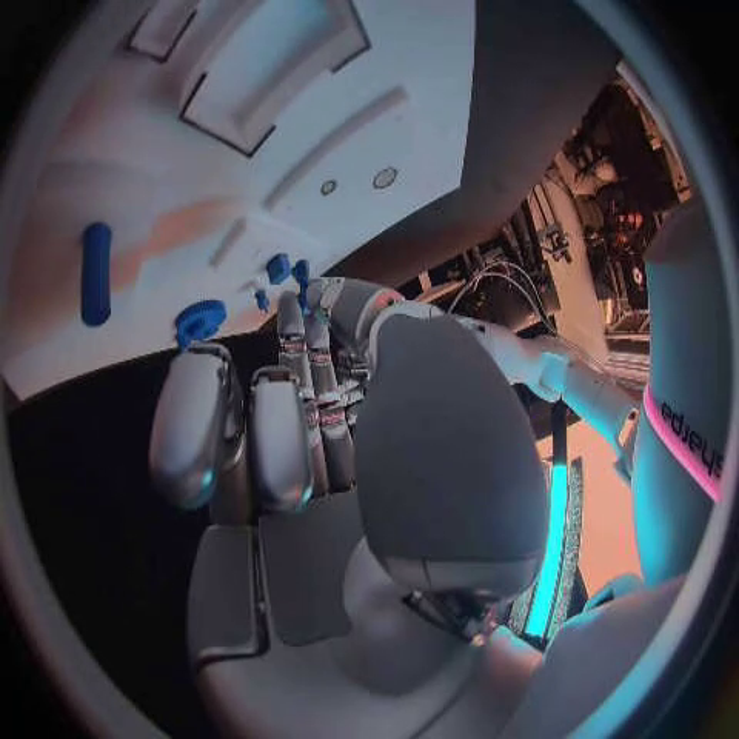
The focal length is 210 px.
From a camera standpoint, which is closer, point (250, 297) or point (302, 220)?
point (302, 220)

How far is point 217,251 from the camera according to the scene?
134 mm

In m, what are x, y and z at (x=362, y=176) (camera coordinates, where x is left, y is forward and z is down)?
(0.002, 0.137, -0.121)

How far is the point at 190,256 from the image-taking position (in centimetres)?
11.8

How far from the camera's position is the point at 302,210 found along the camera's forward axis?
0.145 m

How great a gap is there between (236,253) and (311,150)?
0.096m

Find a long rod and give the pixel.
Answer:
(97, 273)

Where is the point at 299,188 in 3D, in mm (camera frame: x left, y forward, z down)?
(46, 122, -102)

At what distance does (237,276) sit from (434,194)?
23.6 cm

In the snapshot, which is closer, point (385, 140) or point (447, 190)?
point (385, 140)

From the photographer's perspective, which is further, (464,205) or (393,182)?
(464,205)

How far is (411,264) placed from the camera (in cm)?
47.2

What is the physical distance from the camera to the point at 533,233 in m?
0.439

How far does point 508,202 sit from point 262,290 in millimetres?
450

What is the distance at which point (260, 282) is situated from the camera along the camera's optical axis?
0.213 m

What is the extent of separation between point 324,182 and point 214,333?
19.4cm

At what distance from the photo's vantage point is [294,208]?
0.139 metres

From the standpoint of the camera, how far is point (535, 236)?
17.28 inches
